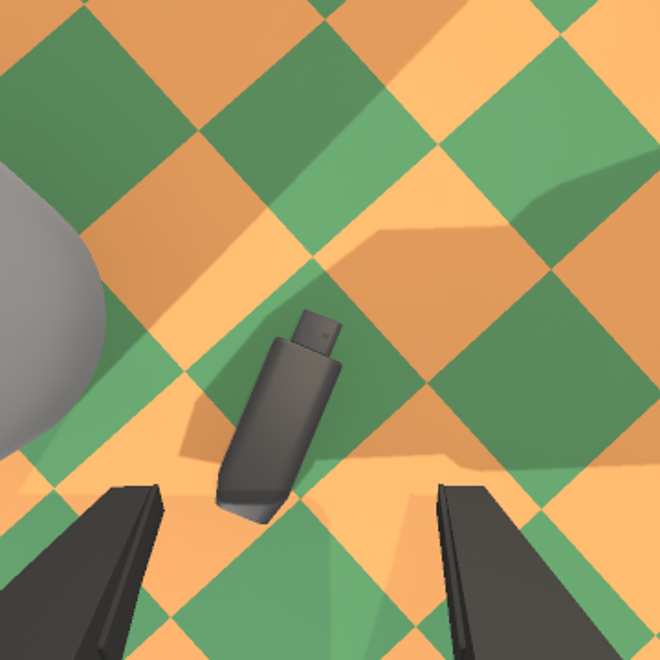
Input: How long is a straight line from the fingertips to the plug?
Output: 0.6 in
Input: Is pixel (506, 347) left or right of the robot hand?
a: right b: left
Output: a
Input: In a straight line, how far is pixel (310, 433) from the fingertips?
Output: 0.5 in
